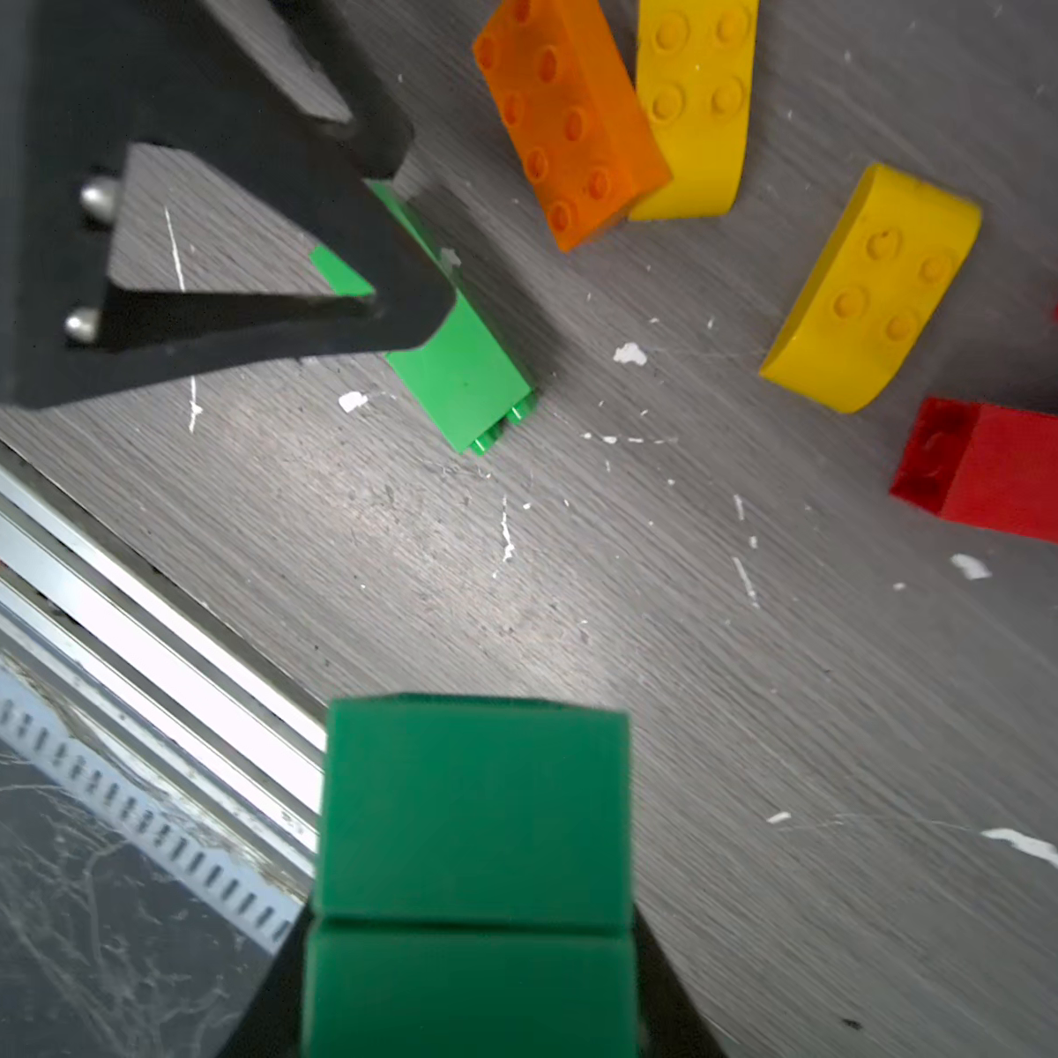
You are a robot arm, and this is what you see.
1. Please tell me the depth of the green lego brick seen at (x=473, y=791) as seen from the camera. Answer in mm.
64
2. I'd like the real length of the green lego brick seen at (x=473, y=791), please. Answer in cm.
3.3
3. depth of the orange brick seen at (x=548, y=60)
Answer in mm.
165
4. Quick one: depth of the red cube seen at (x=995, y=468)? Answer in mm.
168
